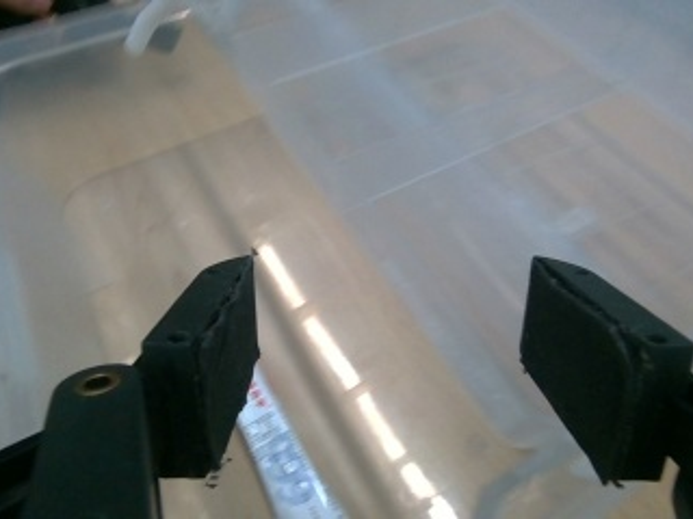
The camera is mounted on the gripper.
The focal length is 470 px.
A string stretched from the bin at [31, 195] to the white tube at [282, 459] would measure 0.250 metres.
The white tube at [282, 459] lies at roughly 0.229 metres from the camera.
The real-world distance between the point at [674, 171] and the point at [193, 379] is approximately 0.382 metres.
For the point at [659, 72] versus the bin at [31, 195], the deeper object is the point at [659, 72].
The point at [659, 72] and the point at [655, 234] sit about 0.190 metres from each other.
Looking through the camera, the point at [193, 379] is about 0.068 metres away.
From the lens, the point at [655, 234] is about 0.304 metres away.
